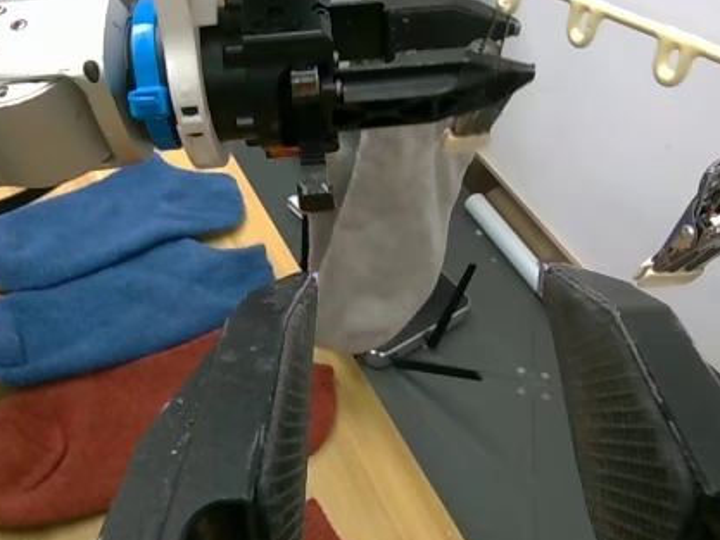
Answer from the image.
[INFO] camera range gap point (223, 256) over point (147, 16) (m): 0.226
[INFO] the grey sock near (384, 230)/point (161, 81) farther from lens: grey sock near (384, 230)
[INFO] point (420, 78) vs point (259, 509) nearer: point (259, 509)
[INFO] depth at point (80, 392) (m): 0.372
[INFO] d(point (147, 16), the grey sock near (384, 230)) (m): 0.151
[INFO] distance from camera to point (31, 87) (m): 0.209
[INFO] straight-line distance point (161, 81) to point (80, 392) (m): 0.212
